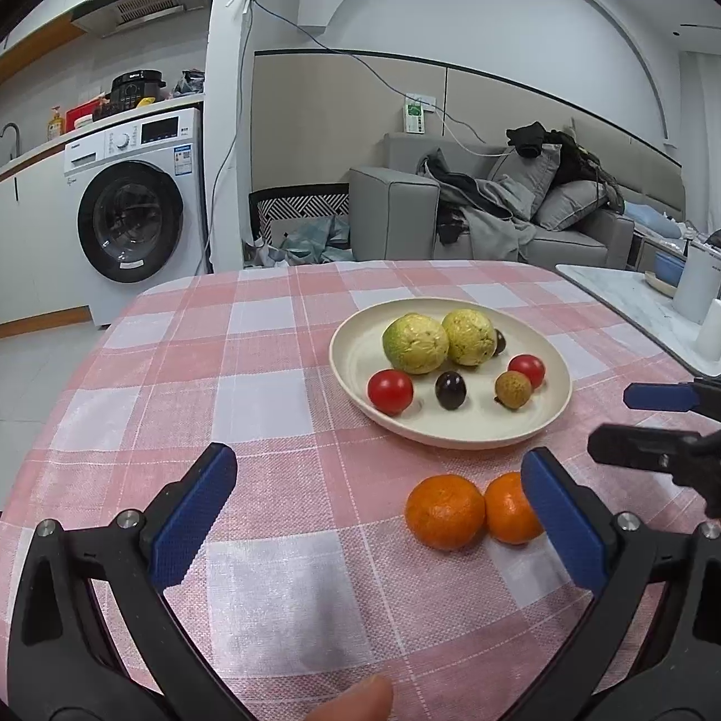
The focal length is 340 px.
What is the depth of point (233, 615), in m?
0.111
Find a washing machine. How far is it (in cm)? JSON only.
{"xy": [132, 176], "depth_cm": 86.9}
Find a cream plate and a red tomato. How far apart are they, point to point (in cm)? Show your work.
Cream plate: pixel (481, 424), depth ≈ 22.9 cm
Red tomato: pixel (391, 391), depth ≈ 22.3 cm
Gap across the image ≈ 6.9 cm
Depth gap = 22.9 - 22.3 = 0.6 cm
Total distance = √(gap across the image² + depth gap²) = √(6.9² + 0.6²) = 6.9 cm
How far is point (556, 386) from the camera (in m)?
0.247
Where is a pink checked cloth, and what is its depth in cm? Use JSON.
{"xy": [308, 589], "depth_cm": 13.0}
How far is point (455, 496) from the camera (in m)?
0.145
